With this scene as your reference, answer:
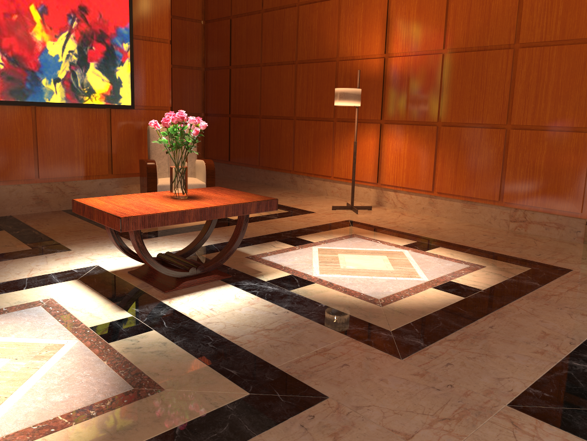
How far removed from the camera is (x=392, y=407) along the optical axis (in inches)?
78.8

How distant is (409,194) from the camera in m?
6.23

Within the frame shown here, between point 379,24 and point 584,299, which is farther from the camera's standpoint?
point 379,24

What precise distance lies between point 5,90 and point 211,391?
426 centimetres

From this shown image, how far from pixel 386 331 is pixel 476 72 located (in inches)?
145

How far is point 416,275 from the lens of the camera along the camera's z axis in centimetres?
370

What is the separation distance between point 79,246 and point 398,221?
325 centimetres

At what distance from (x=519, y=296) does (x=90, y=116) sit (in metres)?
4.67

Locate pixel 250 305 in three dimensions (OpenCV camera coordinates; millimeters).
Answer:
(-254, 625, 3026)

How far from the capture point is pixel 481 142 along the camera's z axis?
5.44 metres

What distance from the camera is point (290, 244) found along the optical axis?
4467mm

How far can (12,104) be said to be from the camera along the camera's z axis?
16.6ft

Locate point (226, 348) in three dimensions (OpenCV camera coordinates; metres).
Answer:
(-0.32, 0.72, 2.46)

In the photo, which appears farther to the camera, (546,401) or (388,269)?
(388,269)

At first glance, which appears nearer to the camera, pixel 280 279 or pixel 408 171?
pixel 280 279

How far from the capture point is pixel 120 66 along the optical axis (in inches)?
226

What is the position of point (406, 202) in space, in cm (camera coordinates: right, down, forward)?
(140, 3, 627)

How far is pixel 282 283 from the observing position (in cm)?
342

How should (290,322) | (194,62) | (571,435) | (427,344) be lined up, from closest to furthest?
(571,435) < (427,344) < (290,322) < (194,62)

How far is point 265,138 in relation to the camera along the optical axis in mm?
8030

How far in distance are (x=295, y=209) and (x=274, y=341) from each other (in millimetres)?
3633

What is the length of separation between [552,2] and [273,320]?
4.12 metres

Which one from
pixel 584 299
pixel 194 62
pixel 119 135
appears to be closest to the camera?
pixel 584 299
